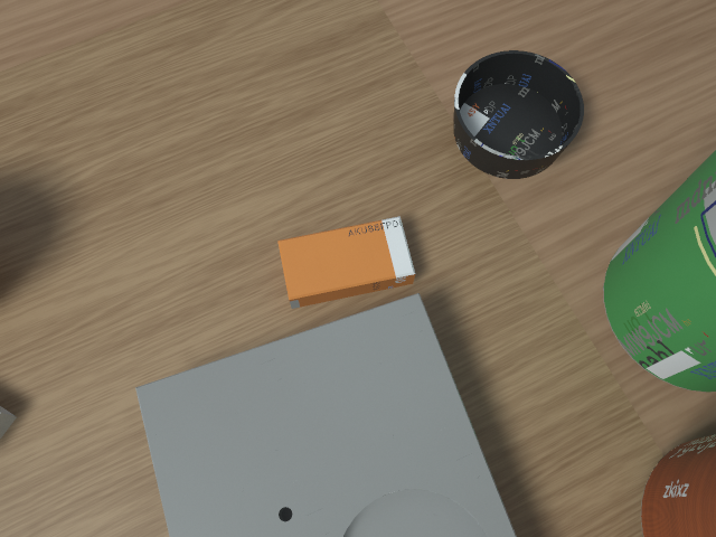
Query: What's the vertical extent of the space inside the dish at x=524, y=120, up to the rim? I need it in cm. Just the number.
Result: 1.9
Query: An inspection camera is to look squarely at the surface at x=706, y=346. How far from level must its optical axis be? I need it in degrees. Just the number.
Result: 0
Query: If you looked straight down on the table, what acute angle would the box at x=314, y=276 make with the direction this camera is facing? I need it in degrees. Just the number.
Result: 78
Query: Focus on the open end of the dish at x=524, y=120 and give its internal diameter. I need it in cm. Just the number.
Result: 5.3
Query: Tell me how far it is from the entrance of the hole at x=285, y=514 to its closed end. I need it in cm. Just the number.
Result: 0.9
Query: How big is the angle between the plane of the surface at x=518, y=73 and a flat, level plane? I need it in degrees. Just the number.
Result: 83
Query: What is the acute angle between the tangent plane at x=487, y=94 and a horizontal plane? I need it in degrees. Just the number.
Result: 1
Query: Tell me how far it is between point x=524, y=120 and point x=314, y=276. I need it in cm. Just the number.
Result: 12.7
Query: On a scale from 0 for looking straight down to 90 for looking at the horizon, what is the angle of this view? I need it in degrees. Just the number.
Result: 20
